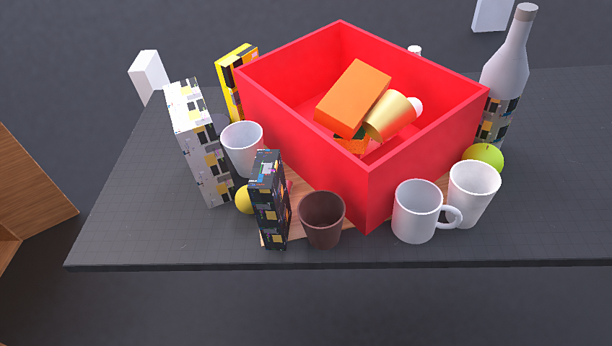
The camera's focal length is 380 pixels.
Q1. depth of the box at (199,141)
I need it in metres. Digits only.
A1. 0.64

Q2. depth of the cup at (473,182)
I need it in metres. Digits only.
A2. 0.66

Q3. depth of the surface at (117,186)
I need it in metres. Digits only.
A3. 0.83

